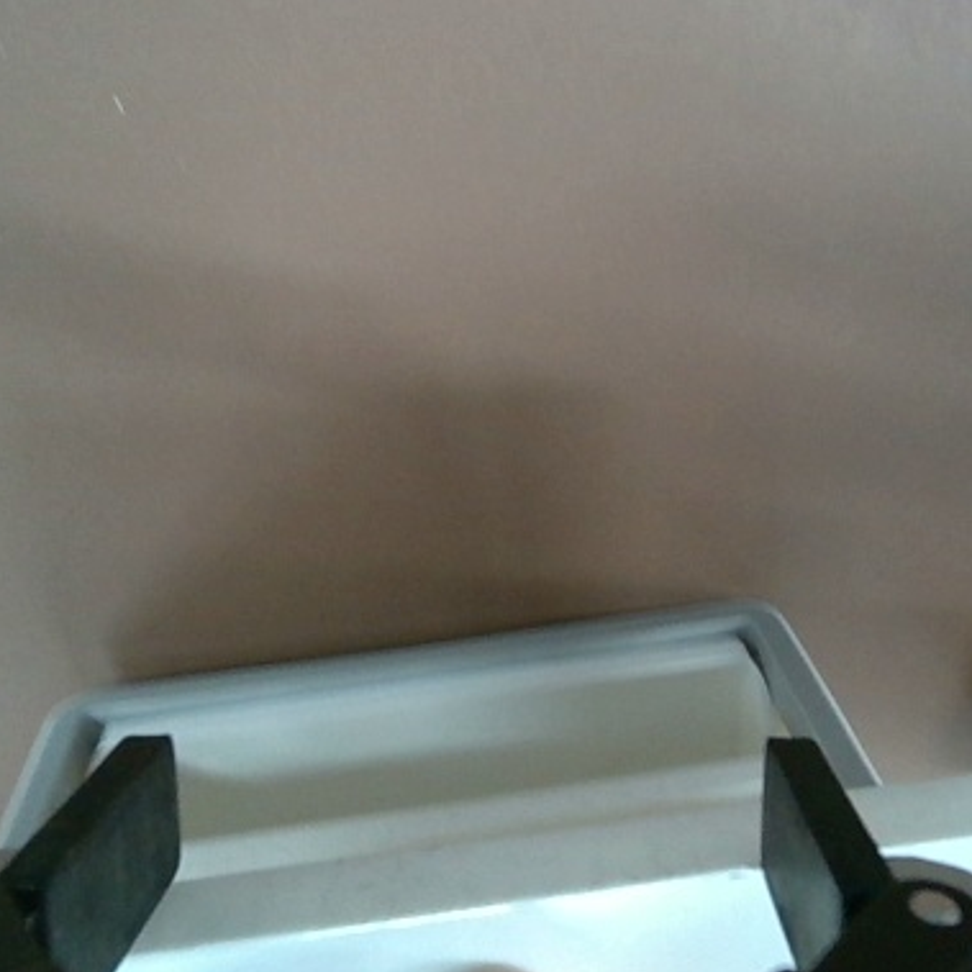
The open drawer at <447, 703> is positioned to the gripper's left.
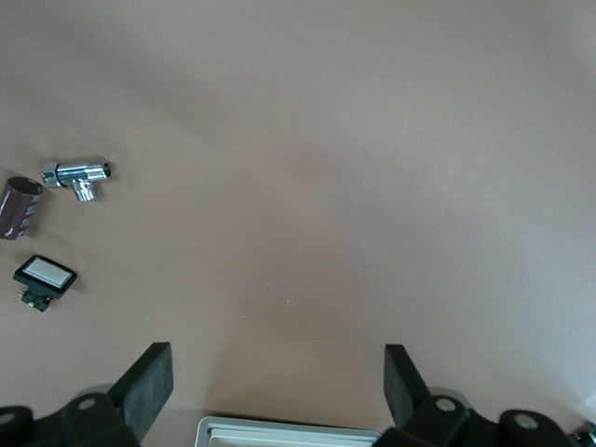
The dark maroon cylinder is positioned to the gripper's left.
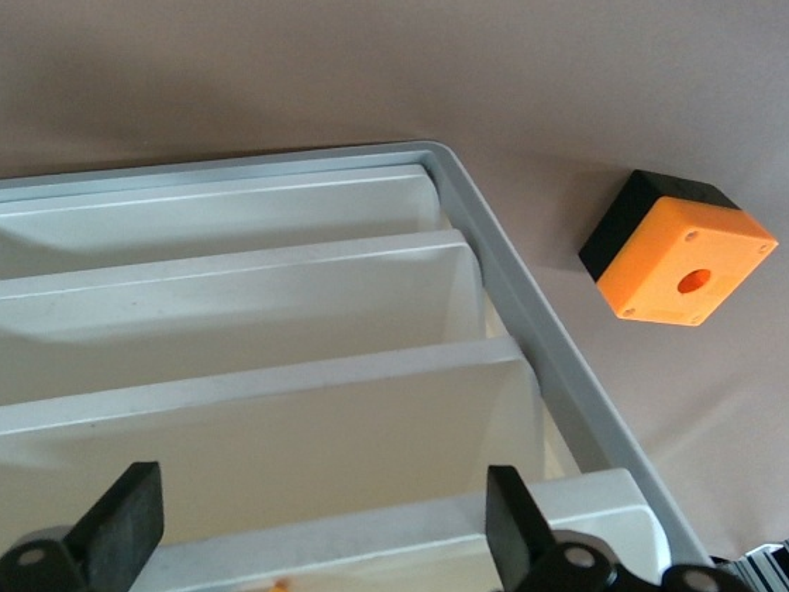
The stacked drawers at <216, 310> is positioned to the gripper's left.
